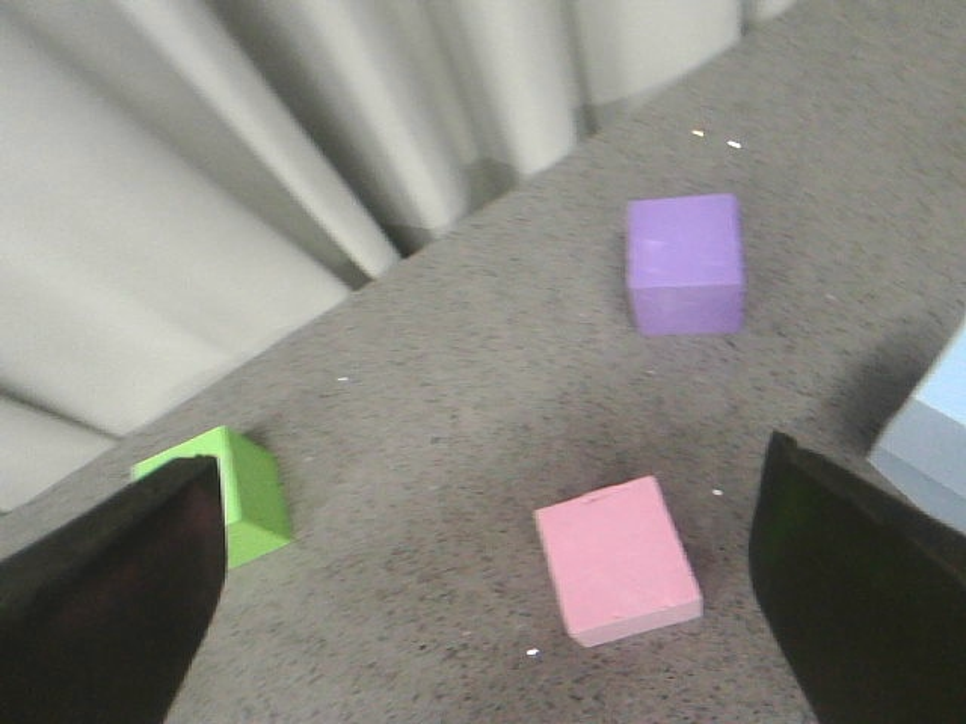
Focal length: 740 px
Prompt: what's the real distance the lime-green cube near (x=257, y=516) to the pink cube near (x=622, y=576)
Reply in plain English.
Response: The lime-green cube near (x=257, y=516) and the pink cube near (x=622, y=576) sit about 0.212m from each other.

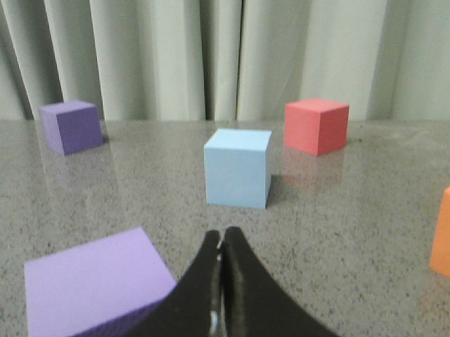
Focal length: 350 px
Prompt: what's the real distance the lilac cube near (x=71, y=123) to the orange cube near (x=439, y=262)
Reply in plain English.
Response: The lilac cube near (x=71, y=123) and the orange cube near (x=439, y=262) sit about 0.452m from each other.

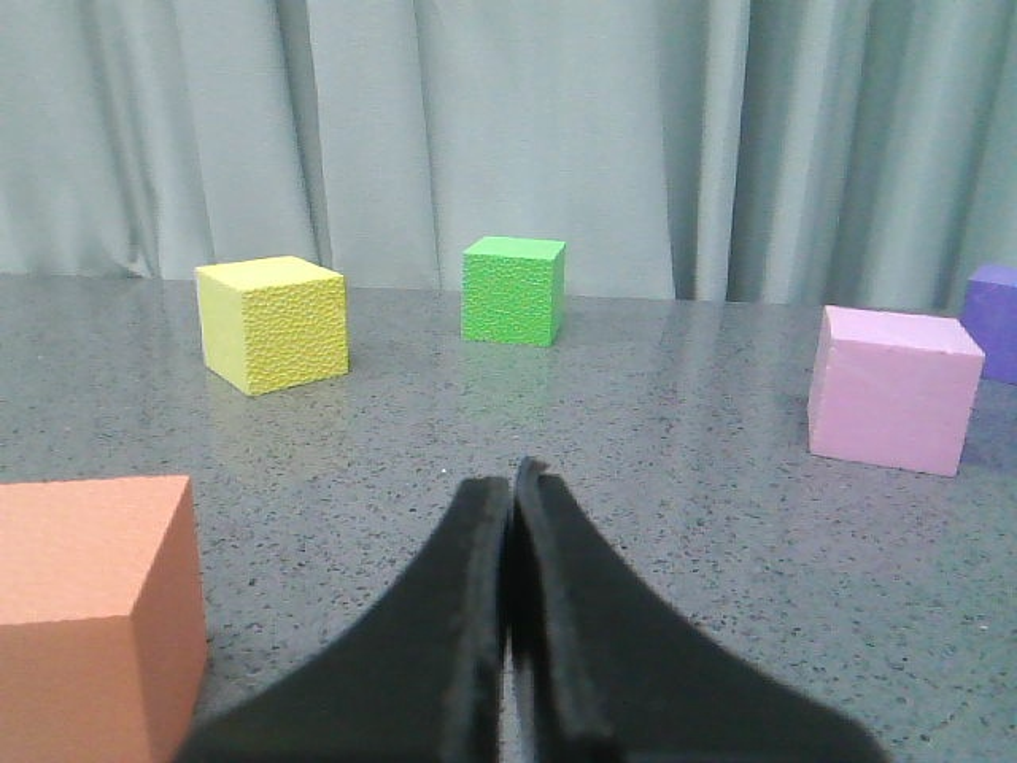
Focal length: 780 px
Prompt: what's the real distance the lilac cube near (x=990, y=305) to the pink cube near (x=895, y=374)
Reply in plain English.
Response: The lilac cube near (x=990, y=305) and the pink cube near (x=895, y=374) sit about 0.174m from each other.

